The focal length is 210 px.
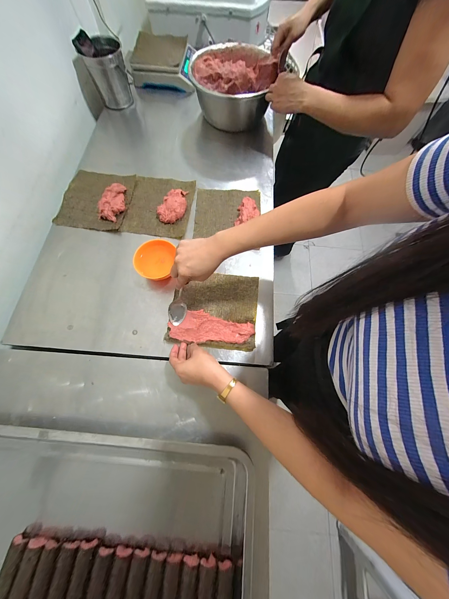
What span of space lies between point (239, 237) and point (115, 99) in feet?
2.677

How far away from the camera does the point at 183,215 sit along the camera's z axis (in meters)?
0.588

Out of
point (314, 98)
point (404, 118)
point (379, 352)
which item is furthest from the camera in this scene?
point (314, 98)

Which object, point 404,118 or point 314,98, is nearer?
point 404,118

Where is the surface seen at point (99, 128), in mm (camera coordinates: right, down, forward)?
(-439, -603, 736)

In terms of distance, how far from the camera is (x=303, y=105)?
0.545 meters

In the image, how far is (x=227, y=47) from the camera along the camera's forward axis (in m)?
0.706

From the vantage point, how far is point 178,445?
36.5cm

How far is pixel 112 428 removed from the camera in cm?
42.9

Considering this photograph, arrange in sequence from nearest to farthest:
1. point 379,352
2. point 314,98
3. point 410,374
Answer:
point 410,374 → point 379,352 → point 314,98

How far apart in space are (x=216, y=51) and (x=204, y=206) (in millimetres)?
558

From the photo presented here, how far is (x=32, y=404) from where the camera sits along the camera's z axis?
43.0 cm

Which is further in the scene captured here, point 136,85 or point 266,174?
point 136,85

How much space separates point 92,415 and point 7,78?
89.5cm

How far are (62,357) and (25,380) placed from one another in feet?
0.269

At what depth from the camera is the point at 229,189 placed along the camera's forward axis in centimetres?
63.3

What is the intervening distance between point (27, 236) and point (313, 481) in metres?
0.852

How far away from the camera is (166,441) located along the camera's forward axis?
0.367 meters

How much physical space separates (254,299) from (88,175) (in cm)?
62.0

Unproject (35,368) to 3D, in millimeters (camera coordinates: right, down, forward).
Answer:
(-407, 148, 451)

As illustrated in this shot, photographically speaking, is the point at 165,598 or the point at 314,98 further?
the point at 314,98

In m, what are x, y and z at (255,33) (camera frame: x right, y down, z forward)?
(0.153, -1.306, 1.027)

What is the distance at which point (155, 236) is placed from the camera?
0.569 metres
